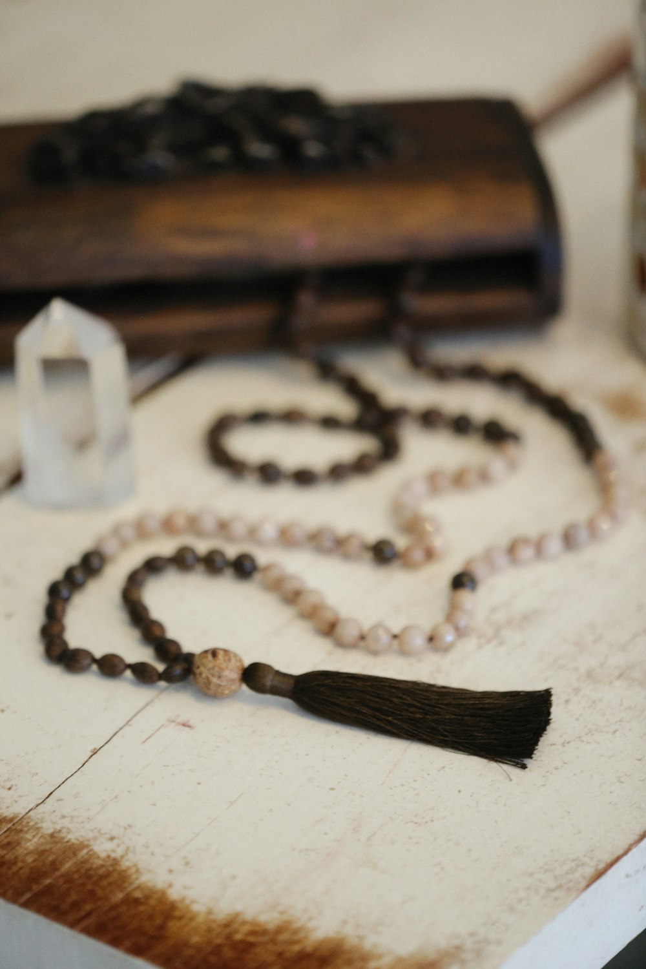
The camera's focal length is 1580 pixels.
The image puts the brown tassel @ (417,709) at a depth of 46.0cm.
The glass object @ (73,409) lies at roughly 54.0cm from the camera.
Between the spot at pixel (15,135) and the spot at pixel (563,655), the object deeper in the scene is the spot at pixel (15,135).
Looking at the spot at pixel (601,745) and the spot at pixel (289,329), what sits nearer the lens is the spot at pixel (601,745).
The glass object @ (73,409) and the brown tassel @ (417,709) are 16.6cm apart.
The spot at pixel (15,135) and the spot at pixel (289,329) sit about 14.6cm from each other.
